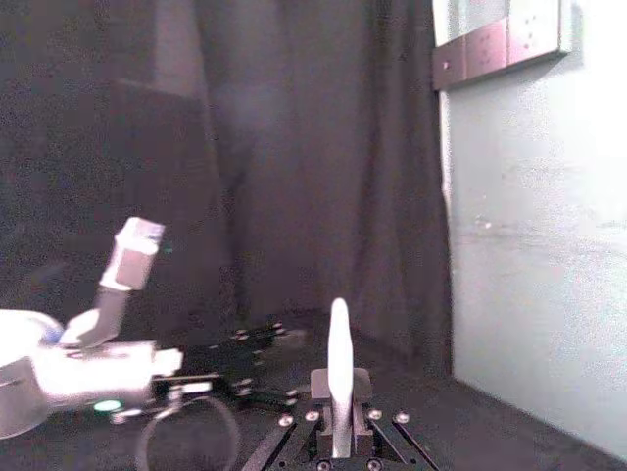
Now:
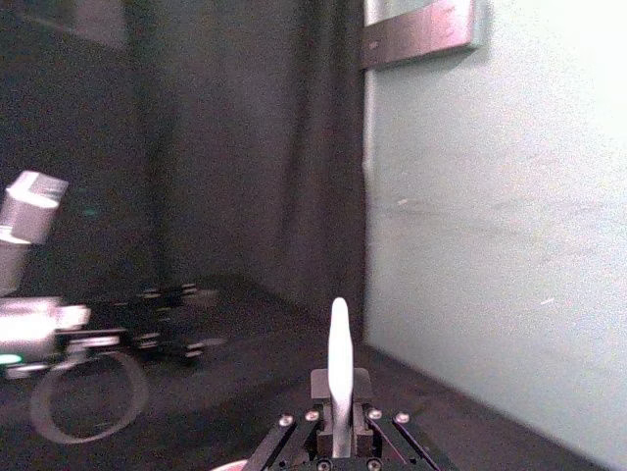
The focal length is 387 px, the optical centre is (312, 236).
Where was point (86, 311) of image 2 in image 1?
[180, 355]
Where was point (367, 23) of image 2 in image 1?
[438, 43]
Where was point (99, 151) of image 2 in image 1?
[181, 194]
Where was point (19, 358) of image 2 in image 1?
[119, 404]
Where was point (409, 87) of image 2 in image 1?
[486, 104]
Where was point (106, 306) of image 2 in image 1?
[199, 350]
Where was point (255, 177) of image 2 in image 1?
[328, 208]
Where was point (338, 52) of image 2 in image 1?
[406, 76]
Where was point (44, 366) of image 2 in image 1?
[140, 412]
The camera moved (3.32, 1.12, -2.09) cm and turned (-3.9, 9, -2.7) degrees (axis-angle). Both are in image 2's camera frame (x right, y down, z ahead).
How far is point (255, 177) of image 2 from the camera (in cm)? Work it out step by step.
In image 1: (328, 208)
Lens distortion: small
Corrected for the turn = (328, 208) rotated by (3.9, -9, 2.7) degrees = (269, 180)
Disparity in x = 269 - 255 = 14 px
Pixels from centre = 269 - 312 = -43 px
Depth = (focal length × move right - pixels from centre × move ahead) / disparity = (387 × 3.32 - (-43) × (-2.09)) / 14 = (1284.84 - 89.87) / 14 = 1194.97 / 14 = 85.4 cm
